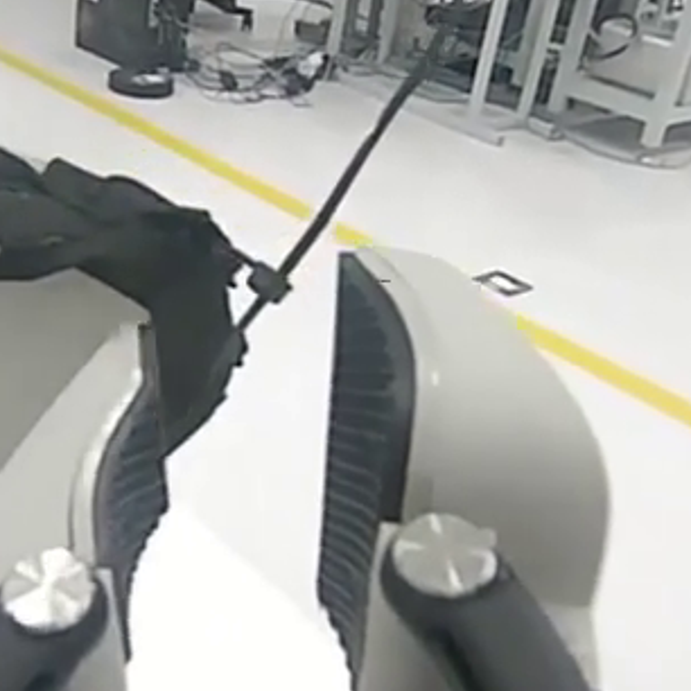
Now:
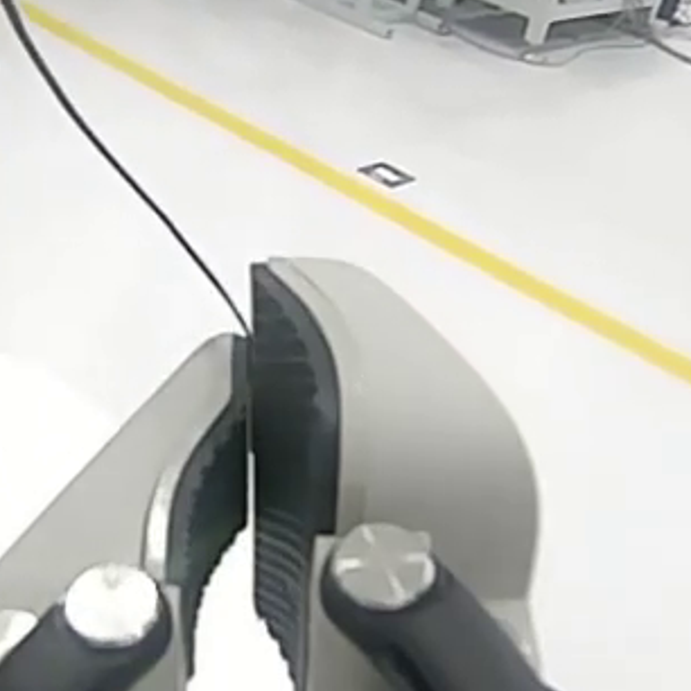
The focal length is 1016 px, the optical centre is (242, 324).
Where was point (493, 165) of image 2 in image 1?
[612, 272]
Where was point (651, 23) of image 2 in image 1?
out of view
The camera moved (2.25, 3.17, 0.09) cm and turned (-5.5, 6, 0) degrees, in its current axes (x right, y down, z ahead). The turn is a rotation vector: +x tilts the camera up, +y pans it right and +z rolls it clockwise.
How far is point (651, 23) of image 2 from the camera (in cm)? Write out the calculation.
Same point in image 1: out of view, so can't triangulate
Estimated depth ≈ 450.1 cm
